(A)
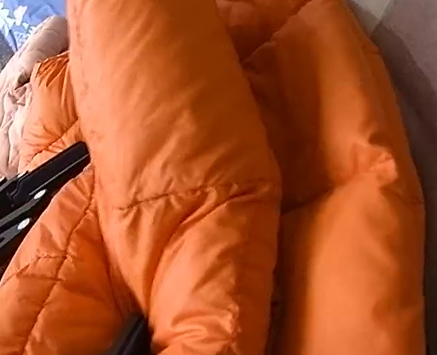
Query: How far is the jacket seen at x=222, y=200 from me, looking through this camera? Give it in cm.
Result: 9.1 centimeters
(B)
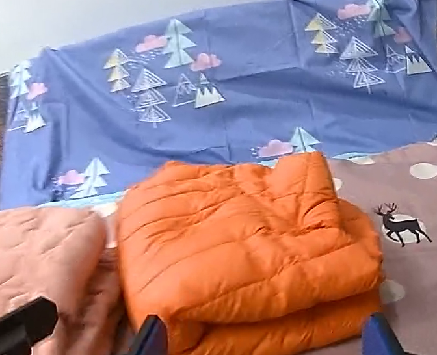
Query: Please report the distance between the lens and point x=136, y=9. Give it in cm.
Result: 121.4 centimeters
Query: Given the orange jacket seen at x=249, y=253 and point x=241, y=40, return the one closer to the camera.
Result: The orange jacket seen at x=249, y=253
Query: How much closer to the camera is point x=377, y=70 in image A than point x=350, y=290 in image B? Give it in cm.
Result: 19.4 centimeters
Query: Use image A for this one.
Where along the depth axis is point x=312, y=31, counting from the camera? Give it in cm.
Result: 11.0 centimeters
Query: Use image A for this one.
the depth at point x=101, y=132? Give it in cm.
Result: 10.4 centimeters
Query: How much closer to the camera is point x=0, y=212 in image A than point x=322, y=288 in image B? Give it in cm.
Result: 7.3 centimeters
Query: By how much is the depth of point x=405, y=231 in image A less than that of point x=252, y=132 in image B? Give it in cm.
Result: 97.1 centimeters
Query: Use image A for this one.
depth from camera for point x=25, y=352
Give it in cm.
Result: 9.0 centimeters
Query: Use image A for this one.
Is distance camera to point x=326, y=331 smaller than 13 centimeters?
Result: Yep
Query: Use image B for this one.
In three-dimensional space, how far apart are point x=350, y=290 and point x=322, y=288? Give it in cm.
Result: 2.6 centimeters
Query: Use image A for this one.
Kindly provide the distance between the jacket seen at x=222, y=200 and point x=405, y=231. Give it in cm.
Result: 4.2 centimeters
